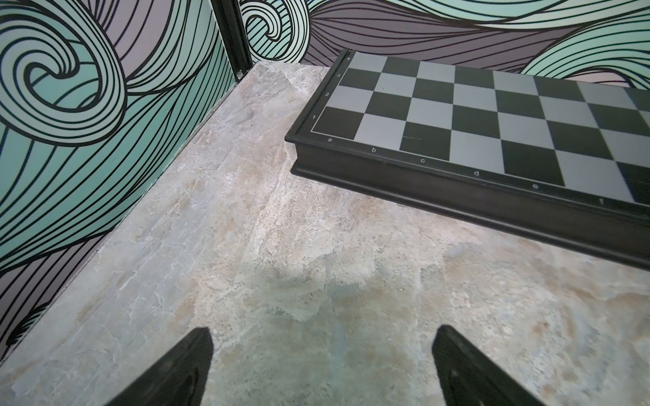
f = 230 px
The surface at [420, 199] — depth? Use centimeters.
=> 20.6 centimeters
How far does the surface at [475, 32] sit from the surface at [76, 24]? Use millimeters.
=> 460 millimeters
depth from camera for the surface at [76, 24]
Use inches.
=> 8.2 inches
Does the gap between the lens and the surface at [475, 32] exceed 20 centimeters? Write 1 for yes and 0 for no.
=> 1
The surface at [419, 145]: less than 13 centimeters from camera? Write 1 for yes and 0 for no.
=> 0
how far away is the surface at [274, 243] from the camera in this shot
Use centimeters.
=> 19.6 centimeters
